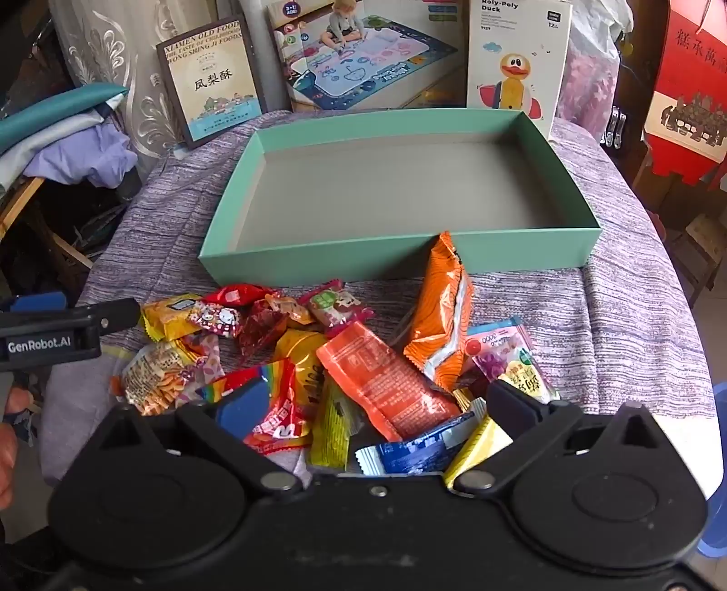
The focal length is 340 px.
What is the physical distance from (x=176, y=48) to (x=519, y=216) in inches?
23.93

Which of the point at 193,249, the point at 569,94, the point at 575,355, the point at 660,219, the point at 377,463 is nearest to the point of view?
the point at 377,463

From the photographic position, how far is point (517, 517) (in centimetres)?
4.4

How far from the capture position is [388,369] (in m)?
0.227

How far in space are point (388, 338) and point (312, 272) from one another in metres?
0.093

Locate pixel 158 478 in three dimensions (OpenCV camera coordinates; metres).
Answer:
(-0.042, 0.034, 0.048)

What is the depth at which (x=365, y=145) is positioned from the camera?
1.422 feet

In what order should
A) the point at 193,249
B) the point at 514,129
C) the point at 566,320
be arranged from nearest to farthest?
1. the point at 566,320
2. the point at 193,249
3. the point at 514,129

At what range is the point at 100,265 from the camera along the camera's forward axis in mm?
371

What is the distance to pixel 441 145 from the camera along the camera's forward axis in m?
0.428

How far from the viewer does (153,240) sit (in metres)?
0.385

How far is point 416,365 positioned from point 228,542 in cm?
17.7

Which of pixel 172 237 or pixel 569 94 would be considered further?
pixel 569 94

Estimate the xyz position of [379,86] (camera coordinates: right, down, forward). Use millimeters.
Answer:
(5, -357, 485)

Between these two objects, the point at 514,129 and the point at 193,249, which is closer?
the point at 193,249

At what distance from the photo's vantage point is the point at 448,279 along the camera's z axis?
244 mm

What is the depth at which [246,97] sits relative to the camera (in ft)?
1.651

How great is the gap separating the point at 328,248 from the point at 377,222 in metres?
0.096

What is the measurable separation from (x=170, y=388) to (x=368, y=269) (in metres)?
0.205

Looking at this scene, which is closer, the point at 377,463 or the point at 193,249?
the point at 377,463

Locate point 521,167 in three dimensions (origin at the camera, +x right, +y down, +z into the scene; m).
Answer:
(0.191, -0.174, 0.391)

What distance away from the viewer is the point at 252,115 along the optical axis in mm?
531

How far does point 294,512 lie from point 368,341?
0.184 meters
